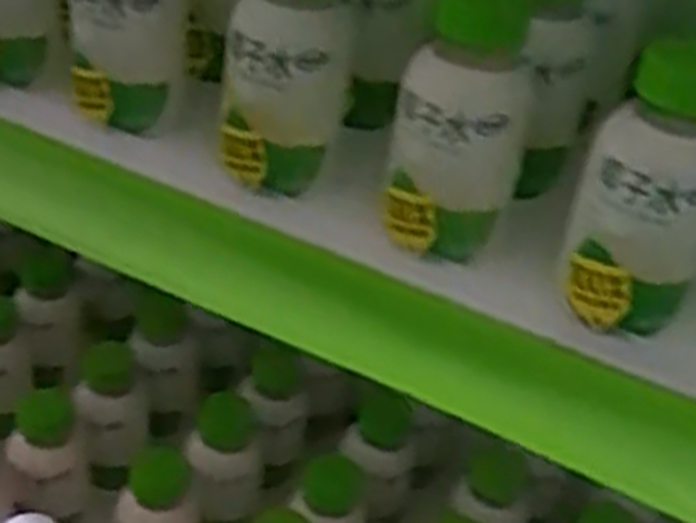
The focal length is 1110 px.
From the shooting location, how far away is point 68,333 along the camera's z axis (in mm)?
997

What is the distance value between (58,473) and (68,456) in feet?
0.053

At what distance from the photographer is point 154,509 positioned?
789 millimetres

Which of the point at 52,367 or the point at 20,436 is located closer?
the point at 20,436

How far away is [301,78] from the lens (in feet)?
1.726

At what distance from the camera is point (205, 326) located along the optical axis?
95.2cm

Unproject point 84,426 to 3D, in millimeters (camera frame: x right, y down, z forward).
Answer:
(-205, 129, 859)

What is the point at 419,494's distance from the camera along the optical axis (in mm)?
950

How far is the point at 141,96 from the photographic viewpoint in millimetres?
597

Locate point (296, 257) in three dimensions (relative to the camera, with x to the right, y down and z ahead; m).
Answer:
(-0.027, -0.002, 0.569)

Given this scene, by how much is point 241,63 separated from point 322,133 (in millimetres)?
58

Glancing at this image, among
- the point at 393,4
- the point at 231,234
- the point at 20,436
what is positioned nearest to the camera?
the point at 231,234

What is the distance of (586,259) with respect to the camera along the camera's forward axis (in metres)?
0.489

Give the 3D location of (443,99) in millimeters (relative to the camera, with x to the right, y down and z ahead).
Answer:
(42, -71, 491)

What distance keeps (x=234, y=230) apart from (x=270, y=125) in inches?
2.31

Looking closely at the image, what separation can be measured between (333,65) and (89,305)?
53.7cm

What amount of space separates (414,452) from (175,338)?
0.736 feet

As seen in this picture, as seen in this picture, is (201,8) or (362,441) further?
(362,441)

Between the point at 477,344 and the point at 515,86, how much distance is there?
130 mm

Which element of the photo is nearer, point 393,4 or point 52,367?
point 393,4

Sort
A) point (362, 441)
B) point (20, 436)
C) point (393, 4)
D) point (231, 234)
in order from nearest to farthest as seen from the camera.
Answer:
1. point (231, 234)
2. point (393, 4)
3. point (20, 436)
4. point (362, 441)

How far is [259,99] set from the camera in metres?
0.527

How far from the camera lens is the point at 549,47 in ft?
1.764
